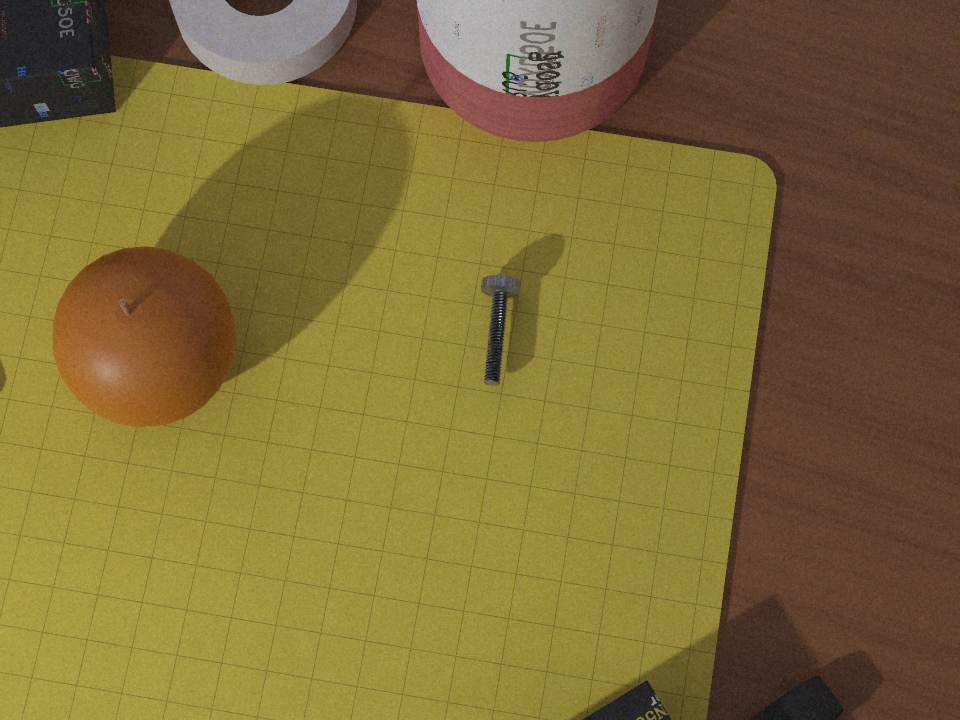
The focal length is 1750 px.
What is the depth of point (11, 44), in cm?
62.8
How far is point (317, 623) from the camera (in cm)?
60.9
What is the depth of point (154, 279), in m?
0.586
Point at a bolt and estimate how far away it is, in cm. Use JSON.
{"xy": [497, 321], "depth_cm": 63.0}
